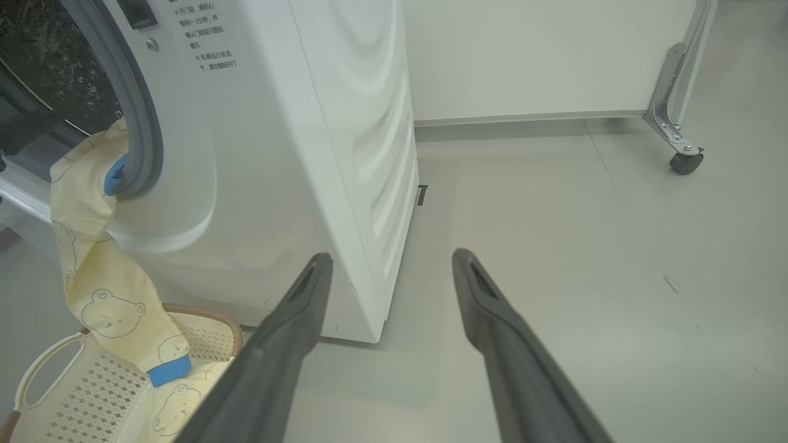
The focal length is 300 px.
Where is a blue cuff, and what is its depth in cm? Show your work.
Location: (176, 368)
Edges: (149, 379), (190, 363)
Size in the image = √((190 − 149)² + (379 − 363)²) = 44 px
Real size ≈ 6.0 cm
Depth = focal length × real size ÷ size in the image = 300 × 6.0 ÷ 44 = 40.9 cm
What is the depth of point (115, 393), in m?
0.448
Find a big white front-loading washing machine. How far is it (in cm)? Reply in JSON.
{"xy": [255, 88], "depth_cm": 20.2}
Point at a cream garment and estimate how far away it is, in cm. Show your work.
Location: (113, 300)
Edges: (77, 146), (140, 368)
Size in the image = √((140 − 77)² + (368 − 146)²) = 231 px
Real size ≈ 31.5 cm
Depth = focal length × real size ÷ size in the image = 300 × 31.5 ÷ 231 = 40.9 cm
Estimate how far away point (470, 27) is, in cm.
63.8
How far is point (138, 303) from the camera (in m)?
0.401
